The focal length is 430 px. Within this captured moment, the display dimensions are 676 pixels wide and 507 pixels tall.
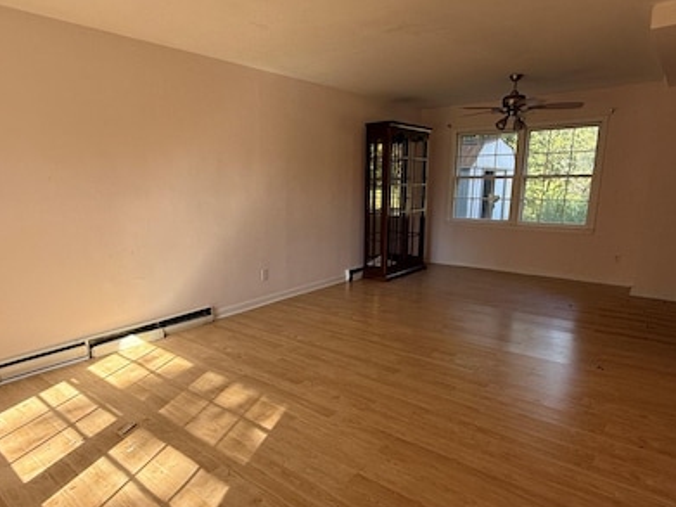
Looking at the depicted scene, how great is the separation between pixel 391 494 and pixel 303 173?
392 centimetres

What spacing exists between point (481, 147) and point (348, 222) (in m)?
2.55

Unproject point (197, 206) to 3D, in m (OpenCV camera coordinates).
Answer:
(-1.35, -0.43, 4.00)

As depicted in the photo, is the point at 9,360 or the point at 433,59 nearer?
the point at 9,360

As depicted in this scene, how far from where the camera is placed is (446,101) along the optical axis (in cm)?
651

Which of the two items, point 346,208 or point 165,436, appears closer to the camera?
point 165,436

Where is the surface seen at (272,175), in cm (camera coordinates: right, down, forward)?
(-76, -85, 479)

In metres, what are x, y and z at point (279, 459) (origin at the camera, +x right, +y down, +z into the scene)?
(-0.31, 1.04, 2.09)

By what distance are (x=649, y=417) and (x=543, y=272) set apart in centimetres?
415

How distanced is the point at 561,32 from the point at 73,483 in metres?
4.37

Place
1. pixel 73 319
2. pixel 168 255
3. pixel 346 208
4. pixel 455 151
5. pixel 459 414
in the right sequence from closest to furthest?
pixel 459 414 → pixel 73 319 → pixel 168 255 → pixel 346 208 → pixel 455 151

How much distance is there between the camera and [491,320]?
174 inches

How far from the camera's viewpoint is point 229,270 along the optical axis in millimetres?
4398

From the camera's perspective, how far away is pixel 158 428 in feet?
7.58

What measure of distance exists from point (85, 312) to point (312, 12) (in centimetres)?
276

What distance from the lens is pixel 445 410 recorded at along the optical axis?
2638 millimetres

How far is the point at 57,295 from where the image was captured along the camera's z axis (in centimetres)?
300

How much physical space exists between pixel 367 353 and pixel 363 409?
881 millimetres

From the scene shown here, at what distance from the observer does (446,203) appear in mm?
7349

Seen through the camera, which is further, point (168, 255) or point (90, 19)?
point (168, 255)

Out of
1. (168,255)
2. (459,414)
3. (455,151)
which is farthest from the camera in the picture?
(455,151)

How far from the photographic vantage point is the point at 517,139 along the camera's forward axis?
6.64m

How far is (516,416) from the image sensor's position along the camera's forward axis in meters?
2.62
